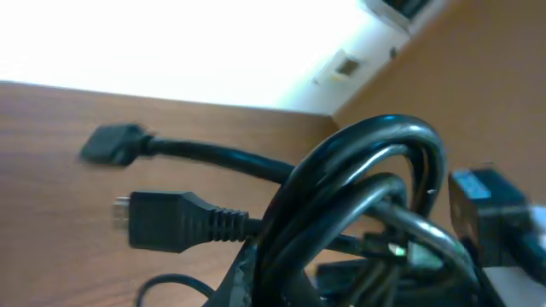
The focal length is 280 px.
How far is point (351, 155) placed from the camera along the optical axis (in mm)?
87

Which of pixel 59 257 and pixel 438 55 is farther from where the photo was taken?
pixel 438 55

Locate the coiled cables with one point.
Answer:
(358, 196)

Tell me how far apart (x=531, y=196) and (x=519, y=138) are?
0.144m

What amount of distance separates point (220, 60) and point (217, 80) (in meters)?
0.062

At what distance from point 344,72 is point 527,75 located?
449 millimetres

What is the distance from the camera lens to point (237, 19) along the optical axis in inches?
21.76

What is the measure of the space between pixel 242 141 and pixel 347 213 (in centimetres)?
63.8

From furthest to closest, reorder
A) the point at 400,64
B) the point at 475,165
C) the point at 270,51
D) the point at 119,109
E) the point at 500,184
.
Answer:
the point at 400,64, the point at 475,165, the point at 270,51, the point at 119,109, the point at 500,184

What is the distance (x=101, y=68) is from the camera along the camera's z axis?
1.713ft

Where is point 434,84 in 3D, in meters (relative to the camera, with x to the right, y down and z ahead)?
(0.483, -0.207, 0.825)

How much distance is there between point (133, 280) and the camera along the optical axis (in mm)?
408

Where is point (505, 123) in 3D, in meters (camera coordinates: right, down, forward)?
(0.596, -0.079, 0.704)

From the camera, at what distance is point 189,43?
0.556m

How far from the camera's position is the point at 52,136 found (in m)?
0.460

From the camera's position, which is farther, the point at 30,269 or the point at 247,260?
the point at 30,269

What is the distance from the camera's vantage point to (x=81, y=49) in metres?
0.477

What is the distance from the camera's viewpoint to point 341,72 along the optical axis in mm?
838
